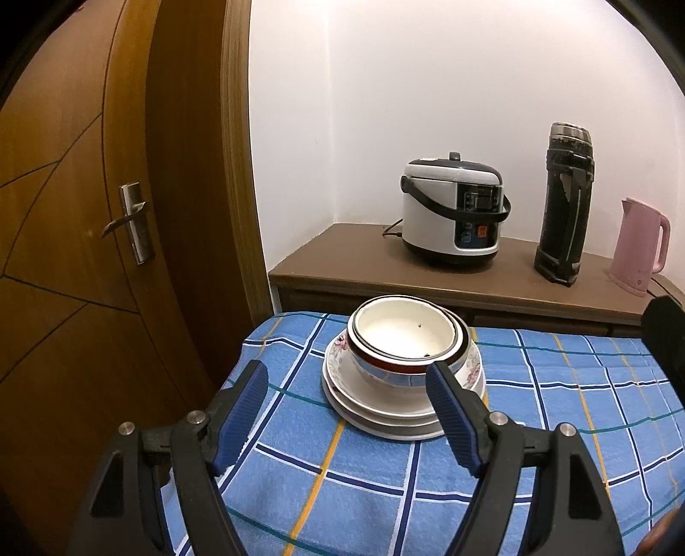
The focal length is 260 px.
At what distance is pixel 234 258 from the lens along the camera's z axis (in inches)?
15.42

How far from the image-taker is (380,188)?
2.405ft

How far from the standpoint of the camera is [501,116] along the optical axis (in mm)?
519

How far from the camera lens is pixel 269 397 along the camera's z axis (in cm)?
28.0

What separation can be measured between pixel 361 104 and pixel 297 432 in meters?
0.799

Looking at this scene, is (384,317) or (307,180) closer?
(384,317)

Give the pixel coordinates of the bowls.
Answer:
(405,338)

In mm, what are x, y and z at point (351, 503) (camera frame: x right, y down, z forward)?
(6, 178, 170)

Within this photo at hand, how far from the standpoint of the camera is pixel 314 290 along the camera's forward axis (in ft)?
1.547

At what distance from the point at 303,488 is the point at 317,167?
0.675m

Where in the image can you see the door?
[64, 257]

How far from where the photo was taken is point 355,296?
45.8cm

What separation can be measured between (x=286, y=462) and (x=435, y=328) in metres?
0.206

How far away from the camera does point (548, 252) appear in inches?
16.43

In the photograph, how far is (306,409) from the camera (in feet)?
0.878

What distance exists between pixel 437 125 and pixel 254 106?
0.511m

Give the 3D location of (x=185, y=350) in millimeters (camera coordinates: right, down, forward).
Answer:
(-372, 132, 521)

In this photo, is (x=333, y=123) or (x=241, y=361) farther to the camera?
(x=333, y=123)

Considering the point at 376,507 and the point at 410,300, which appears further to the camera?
the point at 410,300
